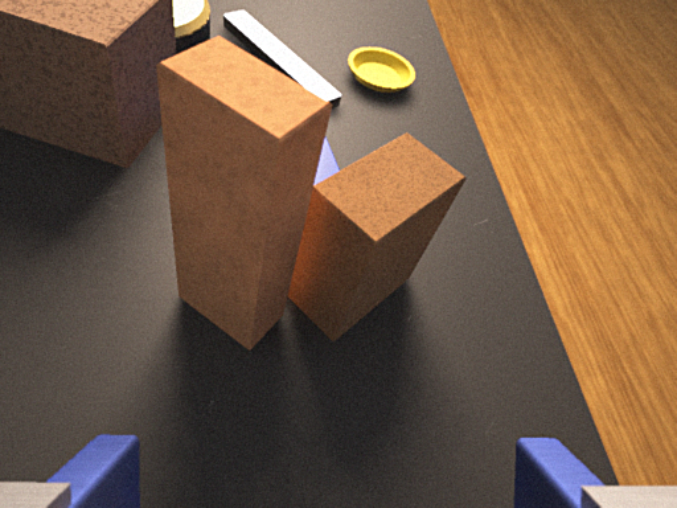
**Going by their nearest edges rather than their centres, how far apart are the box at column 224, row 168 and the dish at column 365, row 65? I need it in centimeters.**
About 18.3 centimetres

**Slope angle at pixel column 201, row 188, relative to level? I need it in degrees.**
About 90 deg

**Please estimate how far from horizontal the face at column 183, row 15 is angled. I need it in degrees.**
About 1 deg

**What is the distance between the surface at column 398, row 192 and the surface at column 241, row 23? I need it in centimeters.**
About 24.3 centimetres

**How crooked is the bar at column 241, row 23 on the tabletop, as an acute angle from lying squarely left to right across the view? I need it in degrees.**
About 48 deg

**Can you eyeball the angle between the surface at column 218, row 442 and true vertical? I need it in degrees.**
About 90 deg

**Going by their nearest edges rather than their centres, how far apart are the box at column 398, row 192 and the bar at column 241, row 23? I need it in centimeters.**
About 10.7 centimetres

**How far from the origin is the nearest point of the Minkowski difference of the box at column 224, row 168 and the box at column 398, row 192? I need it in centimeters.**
About 0.8 centimetres

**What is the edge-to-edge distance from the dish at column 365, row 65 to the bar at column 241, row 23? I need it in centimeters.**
About 2.6 centimetres

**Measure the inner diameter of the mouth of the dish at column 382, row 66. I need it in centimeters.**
About 4.4 centimetres

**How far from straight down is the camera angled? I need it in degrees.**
About 39 deg

